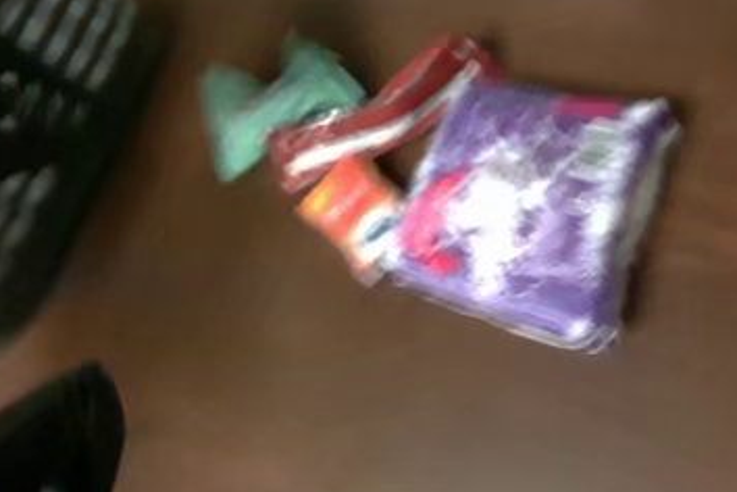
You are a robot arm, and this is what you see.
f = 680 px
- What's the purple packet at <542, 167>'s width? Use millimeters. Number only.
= 124
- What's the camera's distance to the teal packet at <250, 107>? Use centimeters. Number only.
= 48.8
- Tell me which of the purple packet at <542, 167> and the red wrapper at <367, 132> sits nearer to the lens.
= purple packet
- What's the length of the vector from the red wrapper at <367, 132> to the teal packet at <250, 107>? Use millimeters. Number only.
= 98
